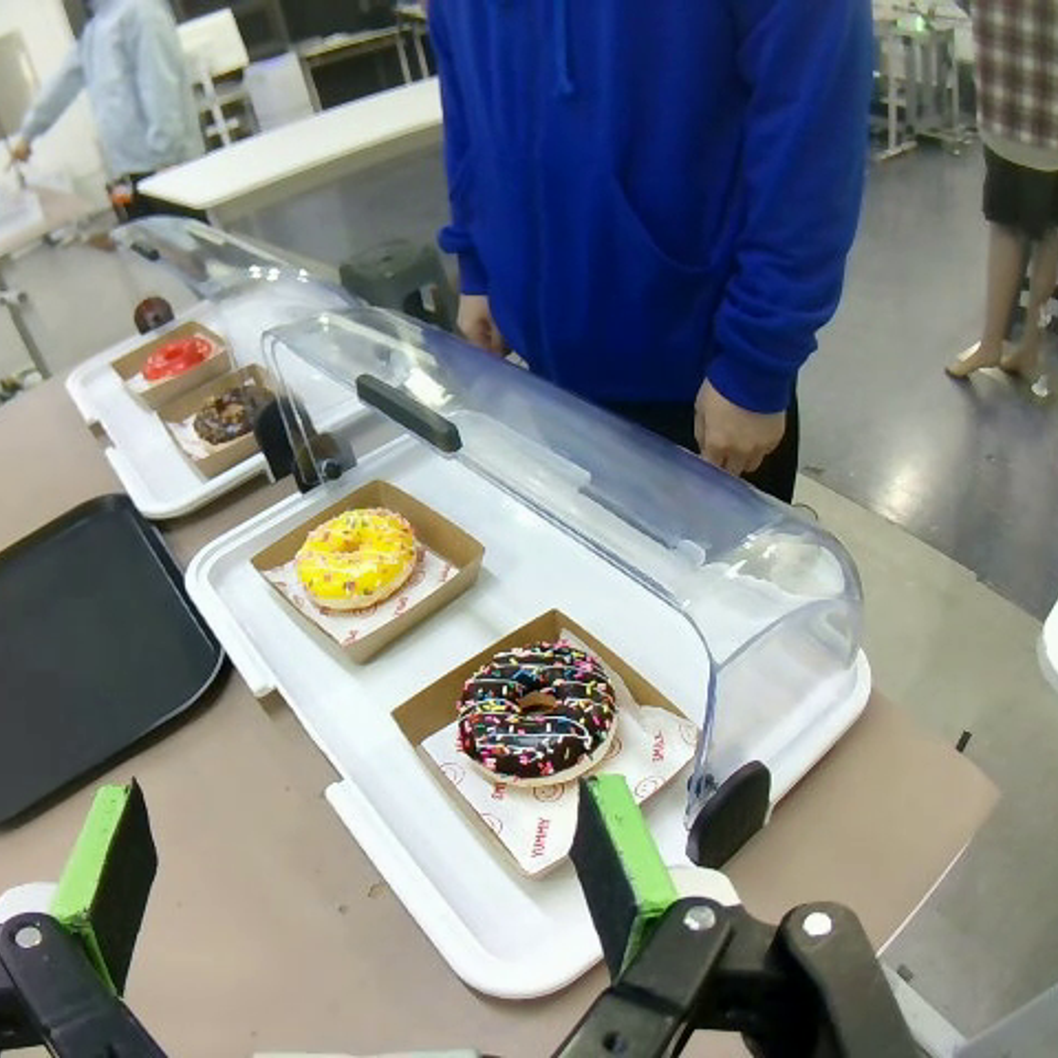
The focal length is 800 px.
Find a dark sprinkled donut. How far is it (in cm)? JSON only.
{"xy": [536, 710], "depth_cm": 44.6}
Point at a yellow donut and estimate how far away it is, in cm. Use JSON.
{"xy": [355, 560], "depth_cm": 58.1}
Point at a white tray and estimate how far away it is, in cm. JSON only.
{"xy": [516, 937], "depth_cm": 38.1}
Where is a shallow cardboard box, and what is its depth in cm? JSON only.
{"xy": [439, 534], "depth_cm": 59.8}
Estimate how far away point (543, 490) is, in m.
0.37
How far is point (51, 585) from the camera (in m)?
0.71
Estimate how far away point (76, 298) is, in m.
3.79
